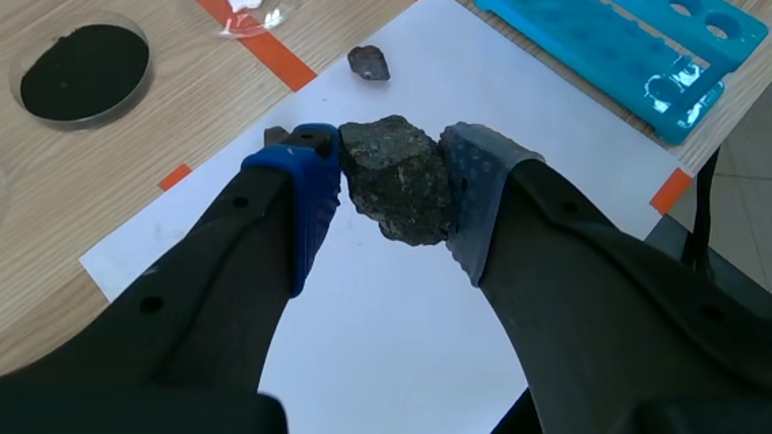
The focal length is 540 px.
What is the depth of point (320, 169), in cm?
13.1
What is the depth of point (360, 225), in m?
0.302
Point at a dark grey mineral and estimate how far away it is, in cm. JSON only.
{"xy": [394, 176], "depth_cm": 14.3}
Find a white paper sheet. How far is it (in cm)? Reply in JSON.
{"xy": [391, 319], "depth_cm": 27.9}
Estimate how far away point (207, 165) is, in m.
0.320
